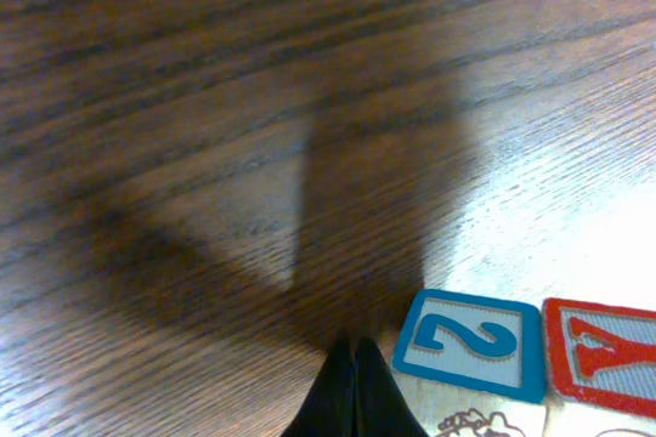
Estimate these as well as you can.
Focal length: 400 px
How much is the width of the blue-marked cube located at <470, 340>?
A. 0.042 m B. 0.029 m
B
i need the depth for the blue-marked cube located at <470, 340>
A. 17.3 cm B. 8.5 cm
B
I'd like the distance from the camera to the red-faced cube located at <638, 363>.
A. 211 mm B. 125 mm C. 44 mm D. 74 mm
D
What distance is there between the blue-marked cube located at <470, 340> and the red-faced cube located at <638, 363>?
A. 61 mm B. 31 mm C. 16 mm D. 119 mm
B
